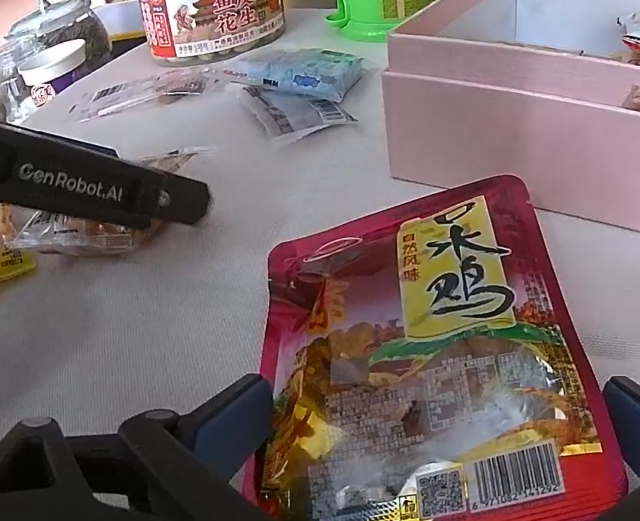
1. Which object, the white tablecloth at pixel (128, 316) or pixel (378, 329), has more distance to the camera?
white tablecloth at pixel (128, 316)
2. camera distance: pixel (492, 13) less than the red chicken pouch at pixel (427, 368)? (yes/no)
no
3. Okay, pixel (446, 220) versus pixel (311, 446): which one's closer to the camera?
pixel (311, 446)
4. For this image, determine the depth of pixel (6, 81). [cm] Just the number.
57.0
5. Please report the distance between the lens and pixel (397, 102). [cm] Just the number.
22.2
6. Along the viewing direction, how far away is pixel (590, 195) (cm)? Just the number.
19.8
